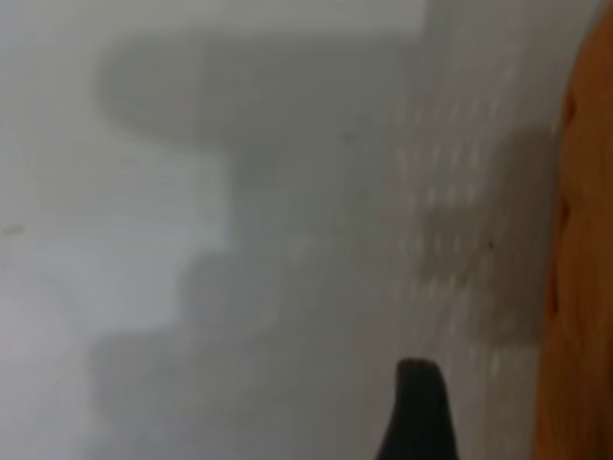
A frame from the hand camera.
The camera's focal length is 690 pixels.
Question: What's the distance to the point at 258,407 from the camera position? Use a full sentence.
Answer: In this image, the depth of the point at 258,407 is roughly 211 mm.

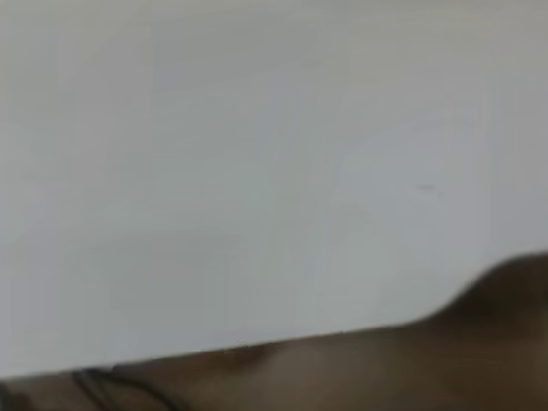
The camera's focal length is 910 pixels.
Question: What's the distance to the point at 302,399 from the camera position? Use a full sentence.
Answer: In this image, the depth of the point at 302,399 is roughly 1296 mm.

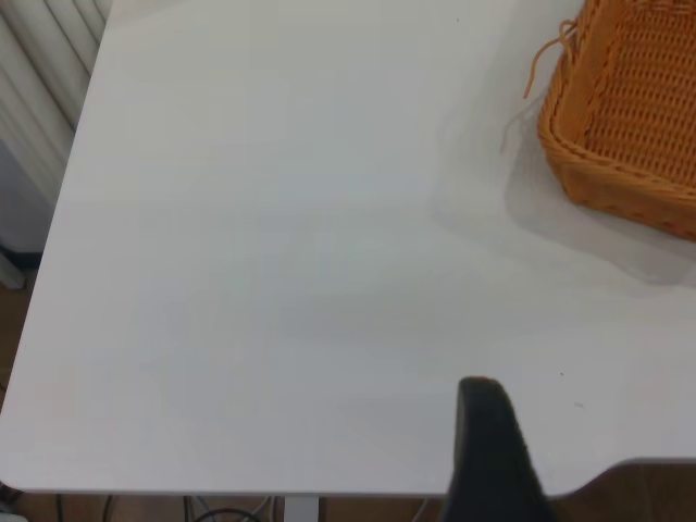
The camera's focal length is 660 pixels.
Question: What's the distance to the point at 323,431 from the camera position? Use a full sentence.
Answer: In this image, the depth of the point at 323,431 is roughly 489 mm.

